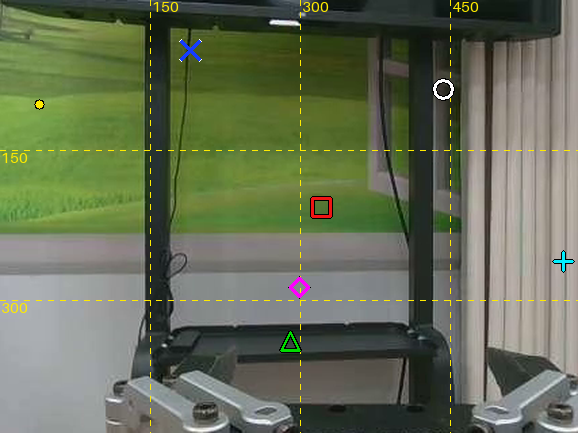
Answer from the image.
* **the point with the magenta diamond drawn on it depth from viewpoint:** 115.6 centimeters.
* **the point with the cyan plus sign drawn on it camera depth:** 102.0 centimeters.
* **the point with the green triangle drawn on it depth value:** 95.0 centimeters.
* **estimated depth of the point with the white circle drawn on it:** 116.4 centimeters.
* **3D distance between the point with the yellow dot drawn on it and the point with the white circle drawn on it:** 86.2 centimeters.
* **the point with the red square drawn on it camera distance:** 116.0 centimeters.
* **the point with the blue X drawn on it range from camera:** 116.1 centimeters.
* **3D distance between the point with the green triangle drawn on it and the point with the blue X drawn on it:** 65.1 centimeters.
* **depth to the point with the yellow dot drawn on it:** 115.7 centimeters.
